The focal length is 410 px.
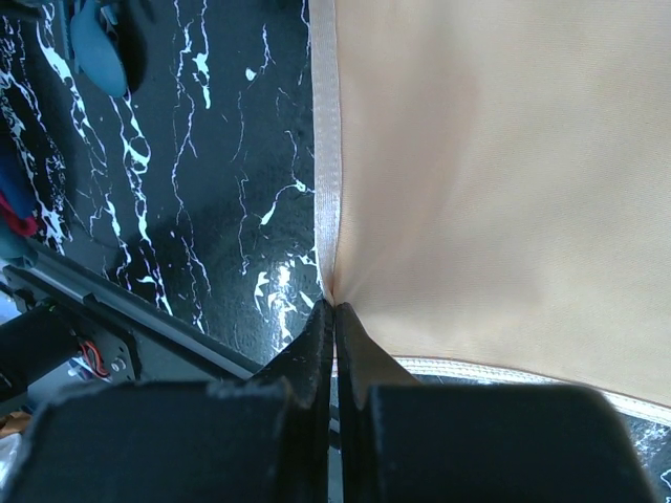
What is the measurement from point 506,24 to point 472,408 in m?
0.14

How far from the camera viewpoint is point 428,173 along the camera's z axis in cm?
16.8

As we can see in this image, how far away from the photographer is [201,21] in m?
0.20

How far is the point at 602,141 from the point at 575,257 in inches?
1.74

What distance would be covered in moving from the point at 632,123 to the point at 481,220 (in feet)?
0.19

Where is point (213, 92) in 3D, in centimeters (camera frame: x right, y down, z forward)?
(-6.5, -8.4, 21.0)

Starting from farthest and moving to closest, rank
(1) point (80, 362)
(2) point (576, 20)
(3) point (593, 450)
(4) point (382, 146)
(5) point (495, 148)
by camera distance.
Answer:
(1) point (80, 362) > (4) point (382, 146) > (5) point (495, 148) > (2) point (576, 20) > (3) point (593, 450)

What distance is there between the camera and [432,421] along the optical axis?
0.03 m

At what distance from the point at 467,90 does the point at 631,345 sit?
12.1 centimetres

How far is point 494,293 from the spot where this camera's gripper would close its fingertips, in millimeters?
73

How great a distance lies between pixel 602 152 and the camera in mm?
138

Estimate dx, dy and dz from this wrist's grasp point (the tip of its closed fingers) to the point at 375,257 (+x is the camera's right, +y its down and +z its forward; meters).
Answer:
(0.018, -0.019, 0.039)

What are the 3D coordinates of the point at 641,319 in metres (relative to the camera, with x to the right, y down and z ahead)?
(0.118, 0.025, 0.159)

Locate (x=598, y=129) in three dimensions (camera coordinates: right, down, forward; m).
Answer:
(0.086, -0.042, 0.136)

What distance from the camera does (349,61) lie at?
16.5cm

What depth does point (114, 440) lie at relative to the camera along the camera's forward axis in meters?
0.03

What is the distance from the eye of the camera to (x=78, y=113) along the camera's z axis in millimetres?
273

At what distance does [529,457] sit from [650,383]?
0.18 metres

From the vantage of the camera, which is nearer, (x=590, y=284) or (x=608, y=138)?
(x=608, y=138)

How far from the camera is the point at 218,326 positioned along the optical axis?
0.30 m

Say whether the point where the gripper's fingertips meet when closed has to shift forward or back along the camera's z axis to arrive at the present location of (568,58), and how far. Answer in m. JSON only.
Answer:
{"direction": "back", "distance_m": 0.019}

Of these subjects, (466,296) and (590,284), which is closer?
(590,284)

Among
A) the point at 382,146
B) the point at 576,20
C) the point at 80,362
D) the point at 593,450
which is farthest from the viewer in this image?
the point at 80,362

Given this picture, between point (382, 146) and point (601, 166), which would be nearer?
point (601, 166)

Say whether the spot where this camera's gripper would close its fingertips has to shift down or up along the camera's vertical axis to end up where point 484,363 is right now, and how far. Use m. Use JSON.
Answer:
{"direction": "down", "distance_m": 0.032}

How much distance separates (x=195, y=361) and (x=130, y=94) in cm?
21.2

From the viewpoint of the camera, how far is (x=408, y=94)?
159mm
